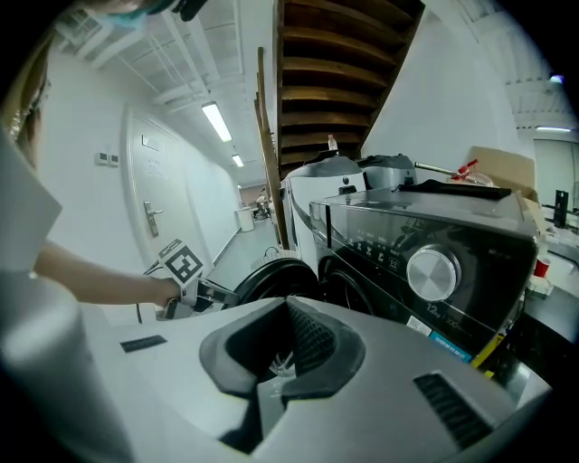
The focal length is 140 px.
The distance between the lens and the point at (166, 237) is 1.15 meters.
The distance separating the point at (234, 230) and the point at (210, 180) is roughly 1.60 meters.
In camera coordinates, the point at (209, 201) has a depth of 2.46 meters.
